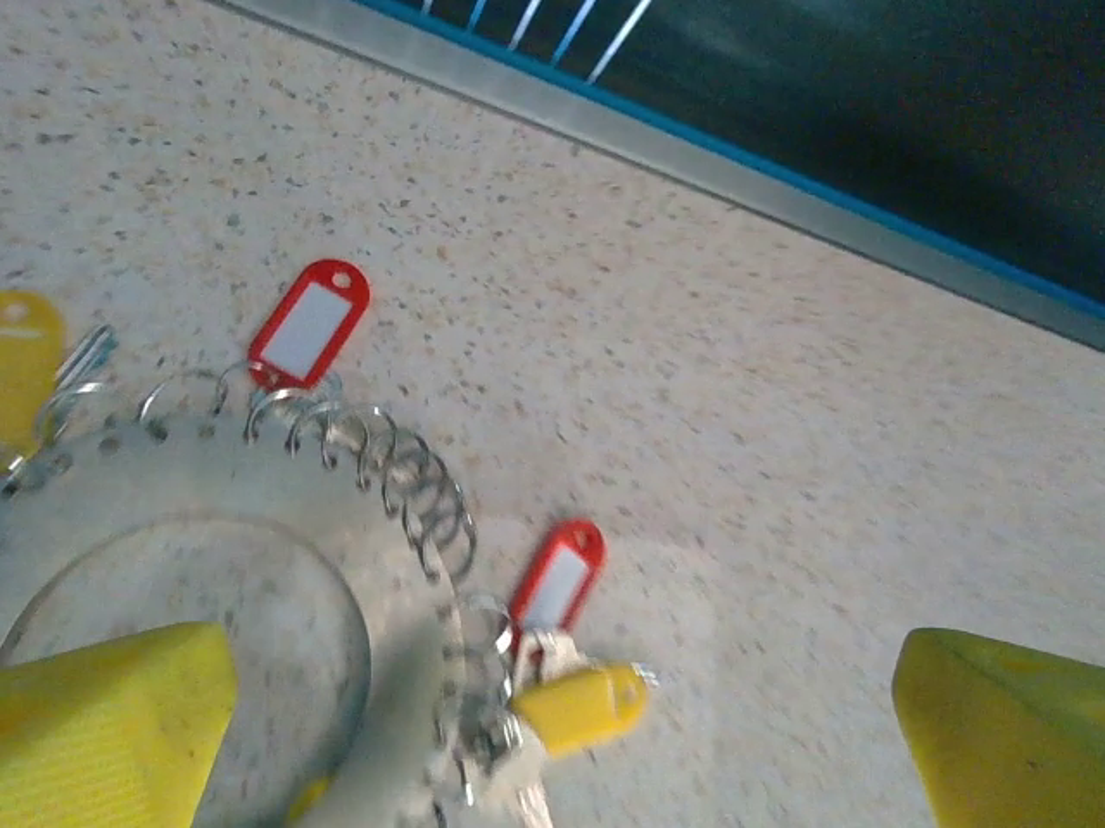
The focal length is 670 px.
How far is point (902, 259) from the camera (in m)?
0.345
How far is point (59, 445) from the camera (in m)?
0.175
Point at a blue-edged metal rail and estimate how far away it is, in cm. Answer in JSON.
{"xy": [726, 164], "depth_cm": 30.8}
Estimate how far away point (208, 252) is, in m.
0.201
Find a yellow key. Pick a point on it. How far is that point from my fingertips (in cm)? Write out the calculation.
Where the fingertips would meet: pixel (561, 659), depth ~ 9.3 cm
Yellow key: pixel (579, 708), depth ~ 21.3 cm
Ahead = object depth - fingertip depth = 21.3 - 9.3 = 12.0 cm
Right of the fingertips ~ 0.7 cm
Down from the fingertips ~ 6.0 cm
Total distance = sqrt(ahead**2 + right**2 + down**2) = sqrt(12.0**2 + 0.7**2 + 6.0**2) = 13.4 cm
